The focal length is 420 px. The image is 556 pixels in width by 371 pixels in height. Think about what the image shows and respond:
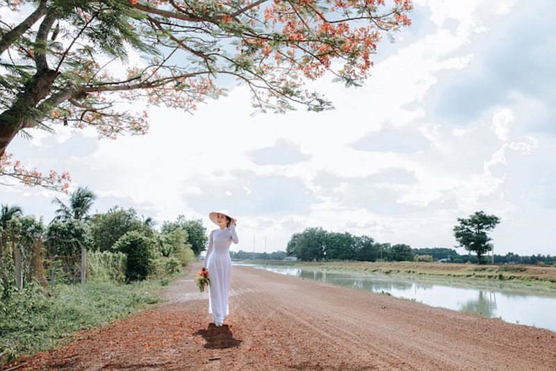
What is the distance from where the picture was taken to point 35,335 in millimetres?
6637

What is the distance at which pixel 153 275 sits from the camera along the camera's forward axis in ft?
65.7

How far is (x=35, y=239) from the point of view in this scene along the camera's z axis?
9.87 meters

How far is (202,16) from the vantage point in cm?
637

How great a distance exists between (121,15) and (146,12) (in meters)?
1.16

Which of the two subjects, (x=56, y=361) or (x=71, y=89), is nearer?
(x=56, y=361)

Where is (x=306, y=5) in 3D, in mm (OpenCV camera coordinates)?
(419, -2684, 6293)

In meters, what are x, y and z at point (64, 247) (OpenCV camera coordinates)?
(-7.04, 2.06, 13.98)

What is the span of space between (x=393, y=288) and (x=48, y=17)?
2537 centimetres

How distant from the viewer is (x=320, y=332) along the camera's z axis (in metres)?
6.55

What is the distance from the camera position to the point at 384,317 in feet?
31.3

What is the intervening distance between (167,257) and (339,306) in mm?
18918

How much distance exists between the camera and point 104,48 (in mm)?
5188

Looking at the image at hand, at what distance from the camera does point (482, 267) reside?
45.2m

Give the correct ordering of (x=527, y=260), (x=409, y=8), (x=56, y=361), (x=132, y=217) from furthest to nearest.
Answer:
(x=527, y=260) → (x=132, y=217) → (x=409, y=8) → (x=56, y=361)

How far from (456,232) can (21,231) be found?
2250 inches

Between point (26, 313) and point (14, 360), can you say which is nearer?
point (14, 360)

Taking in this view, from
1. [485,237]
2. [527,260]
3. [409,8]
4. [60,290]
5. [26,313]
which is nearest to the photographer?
[409,8]

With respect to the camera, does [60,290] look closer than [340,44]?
No

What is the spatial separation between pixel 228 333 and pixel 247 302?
465 centimetres

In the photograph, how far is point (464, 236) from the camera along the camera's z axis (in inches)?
2231

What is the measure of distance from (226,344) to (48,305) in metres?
4.88

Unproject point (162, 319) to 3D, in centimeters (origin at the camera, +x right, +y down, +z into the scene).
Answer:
(-220, 255, 803)
